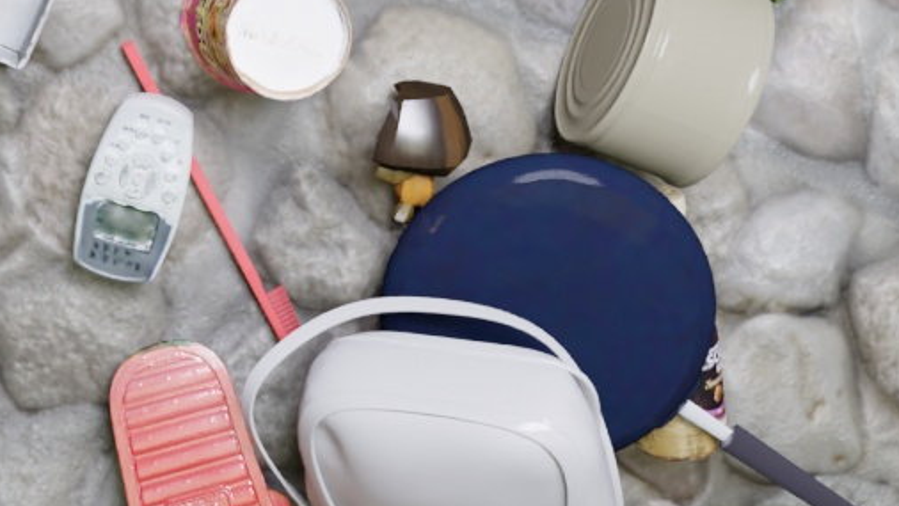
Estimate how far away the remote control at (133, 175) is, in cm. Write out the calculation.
Edges: (161, 94), (114, 280)
Real size across the line of sight ≈ 11.4 cm
Size in the image = sqrt((161 - 114)^2 + (280 - 94)^2) = 192 px
Focal length ≈ 1630 px
Depth = focal length * real size / size in the image = 1630 * 11.4 / 192 = 96.8 cm
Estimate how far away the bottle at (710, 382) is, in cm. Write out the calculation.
Edges: (684, 189), (677, 461)
Real size across the line of sight ≈ 17.0 cm
Size in the image = sqrt((684 - 677)^2 + (461 - 189)^2) = 272 px
Depth = focal length * real size / size in the image = 1630 * 17.0 / 272 = 101.9 cm
